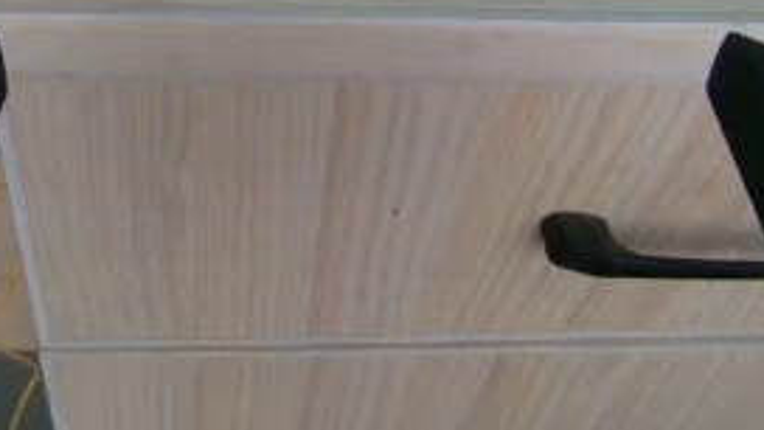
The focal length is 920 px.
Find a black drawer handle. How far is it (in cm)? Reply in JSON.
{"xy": [588, 251], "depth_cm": 27.7}
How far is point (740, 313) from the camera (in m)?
0.328
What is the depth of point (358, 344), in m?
0.326
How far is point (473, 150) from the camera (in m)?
0.256
